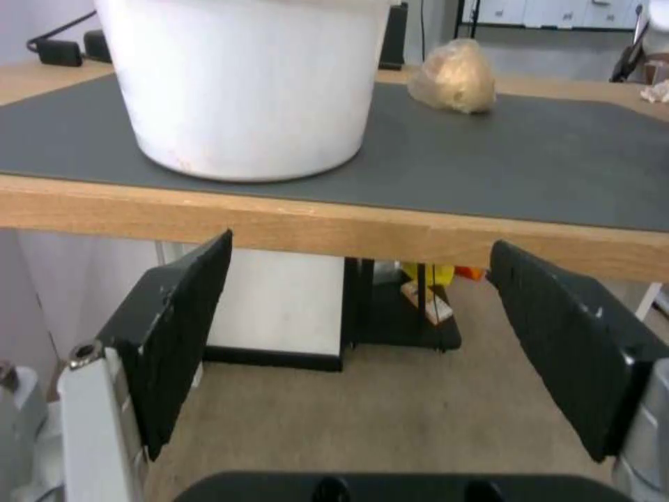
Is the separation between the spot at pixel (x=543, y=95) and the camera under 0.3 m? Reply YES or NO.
NO
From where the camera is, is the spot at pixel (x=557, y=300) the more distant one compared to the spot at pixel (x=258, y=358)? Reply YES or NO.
NO
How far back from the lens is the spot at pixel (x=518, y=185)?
0.275 m
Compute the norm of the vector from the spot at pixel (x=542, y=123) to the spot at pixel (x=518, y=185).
0.212 m
